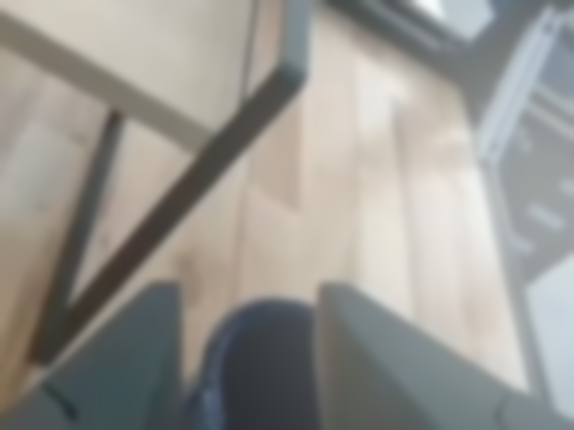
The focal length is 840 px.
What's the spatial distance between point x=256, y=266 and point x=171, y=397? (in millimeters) about 385mm
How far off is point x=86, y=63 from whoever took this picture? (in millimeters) about 249mm
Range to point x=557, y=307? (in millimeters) about 2487mm
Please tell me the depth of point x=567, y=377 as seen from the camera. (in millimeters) about 2290mm
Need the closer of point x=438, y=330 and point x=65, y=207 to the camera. point x=65, y=207
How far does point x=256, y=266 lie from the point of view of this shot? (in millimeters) about 473mm
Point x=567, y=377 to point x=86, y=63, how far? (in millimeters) about 2235mm
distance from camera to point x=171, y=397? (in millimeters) about 89mm
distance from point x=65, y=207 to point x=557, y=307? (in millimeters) about 2268mm
